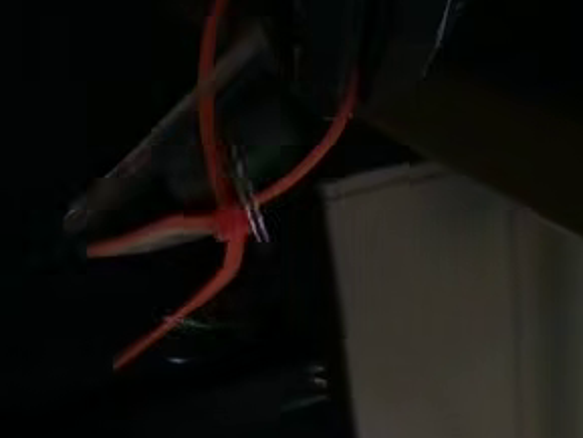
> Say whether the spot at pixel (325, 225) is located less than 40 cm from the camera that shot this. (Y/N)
N
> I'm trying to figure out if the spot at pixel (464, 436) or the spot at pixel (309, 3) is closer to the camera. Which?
the spot at pixel (309, 3)
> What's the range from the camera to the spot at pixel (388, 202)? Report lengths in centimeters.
80.1 cm
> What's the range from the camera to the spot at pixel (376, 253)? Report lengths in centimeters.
81.7 cm
